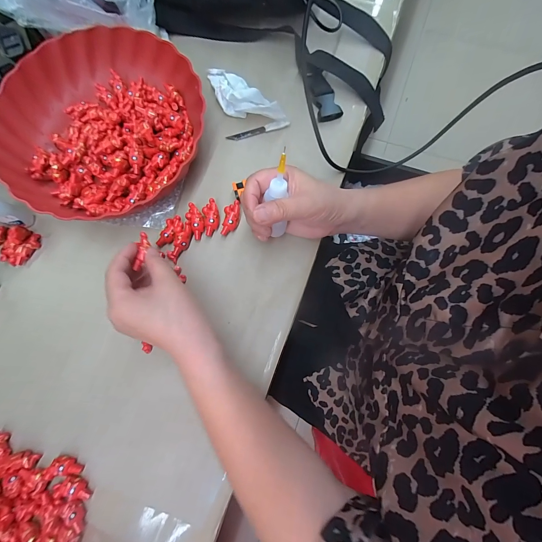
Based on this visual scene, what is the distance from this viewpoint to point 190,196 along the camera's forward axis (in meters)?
0.343

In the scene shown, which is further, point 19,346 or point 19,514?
point 19,346

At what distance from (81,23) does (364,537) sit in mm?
579

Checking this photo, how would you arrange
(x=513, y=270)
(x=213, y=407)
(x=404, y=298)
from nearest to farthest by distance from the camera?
(x=513, y=270) → (x=213, y=407) → (x=404, y=298)

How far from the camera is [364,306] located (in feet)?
1.241

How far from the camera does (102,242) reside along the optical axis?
1.114ft

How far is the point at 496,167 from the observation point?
209 mm

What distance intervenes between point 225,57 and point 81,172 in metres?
0.252

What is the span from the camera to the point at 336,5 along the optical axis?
358mm

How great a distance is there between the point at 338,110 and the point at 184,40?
10.01 inches

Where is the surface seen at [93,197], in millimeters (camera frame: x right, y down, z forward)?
(-212, -87, 324)

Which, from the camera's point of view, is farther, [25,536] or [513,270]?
[25,536]

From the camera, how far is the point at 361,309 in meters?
0.379

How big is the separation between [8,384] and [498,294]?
1.610ft

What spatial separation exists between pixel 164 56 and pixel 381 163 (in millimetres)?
812

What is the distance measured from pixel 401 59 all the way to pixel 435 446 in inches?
74.40

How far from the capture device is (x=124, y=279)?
0.804 feet

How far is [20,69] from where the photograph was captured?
0.330m

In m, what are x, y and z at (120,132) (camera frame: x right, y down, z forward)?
(-0.192, -0.176, 0.347)

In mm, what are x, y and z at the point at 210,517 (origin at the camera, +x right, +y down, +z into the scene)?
(-61, 248, 272)

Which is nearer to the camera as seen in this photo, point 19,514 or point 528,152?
point 528,152

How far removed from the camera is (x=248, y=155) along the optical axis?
35.5cm

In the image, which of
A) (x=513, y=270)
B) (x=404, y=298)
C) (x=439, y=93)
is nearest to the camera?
(x=513, y=270)
